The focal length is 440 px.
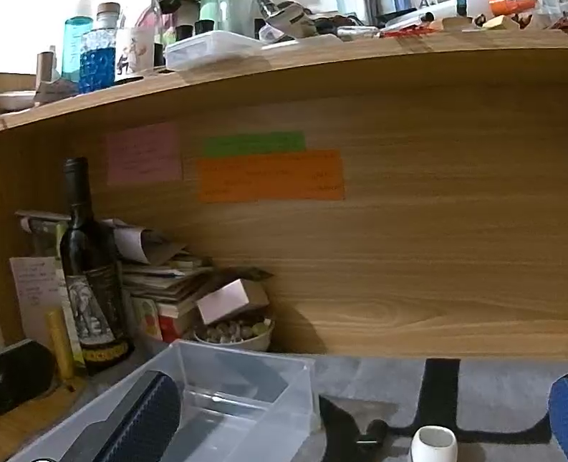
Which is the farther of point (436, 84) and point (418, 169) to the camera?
point (418, 169)

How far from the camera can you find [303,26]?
12.40 inches

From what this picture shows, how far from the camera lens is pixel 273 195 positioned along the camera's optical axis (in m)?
0.59

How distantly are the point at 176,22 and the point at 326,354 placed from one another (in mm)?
490

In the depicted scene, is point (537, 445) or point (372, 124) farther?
point (372, 124)

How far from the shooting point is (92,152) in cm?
68.7

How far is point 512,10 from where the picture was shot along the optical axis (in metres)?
0.29

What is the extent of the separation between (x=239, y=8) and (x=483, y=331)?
19.38 inches

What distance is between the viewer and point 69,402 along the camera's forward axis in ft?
1.62

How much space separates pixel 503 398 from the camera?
1.277 feet

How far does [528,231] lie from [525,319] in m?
0.12

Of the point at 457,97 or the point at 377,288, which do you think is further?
the point at 377,288

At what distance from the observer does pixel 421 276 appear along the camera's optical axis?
534 mm

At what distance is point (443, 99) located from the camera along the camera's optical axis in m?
0.48

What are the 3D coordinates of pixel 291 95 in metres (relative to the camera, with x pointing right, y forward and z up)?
(0.005, 0.498, 0.157)

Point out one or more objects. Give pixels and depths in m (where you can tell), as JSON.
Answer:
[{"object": "grey mat", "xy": [517, 419], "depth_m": 0.356}, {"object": "clear bin", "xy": [238, 424]}]

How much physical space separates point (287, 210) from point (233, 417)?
0.899ft

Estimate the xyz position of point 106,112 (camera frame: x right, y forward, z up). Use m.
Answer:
(-0.205, 0.461, 0.134)
